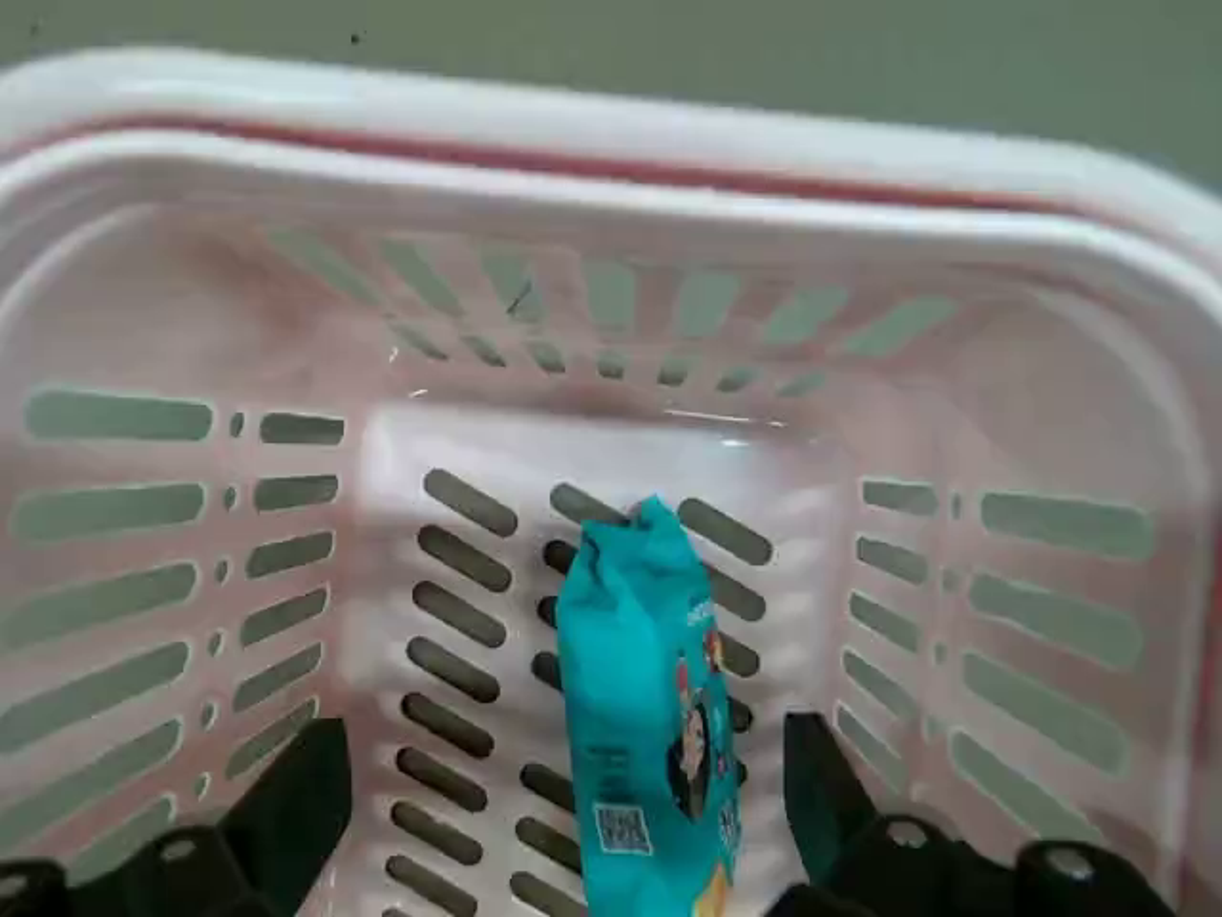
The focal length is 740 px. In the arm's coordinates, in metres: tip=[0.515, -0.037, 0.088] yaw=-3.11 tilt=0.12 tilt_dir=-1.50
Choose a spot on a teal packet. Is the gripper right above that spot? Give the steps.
Teal packet: at (646, 702)
Where the gripper would land: (582, 671)
Offset right in the picture ≈ 0.016 m
Offset up in the picture ≈ -0.008 m
Picture right, in the arm's axes = (cos(yaw), sin(yaw)) = (cos(-3.11), sin(-3.11)) = (-1.000, -0.032)
Picture up, in the arm's axes = (-sin(yaw), cos(yaw)) = (0.032, -1.000)
Move = offset right · picture right + offset up · picture up = 0.016 · (-1.000, -0.032) + (-0.008) · (0.032, -1.000) = (-0.016, 0.007) m
New position = tip + move = (0.515, -0.037) + (-0.016, 0.007) = (0.499, -0.030) m
Distance to move = √((-0.016)² + 0.007²) = 0.017 m
Lined up (within 0.02 m)? 0.017 < 0.02, so yes
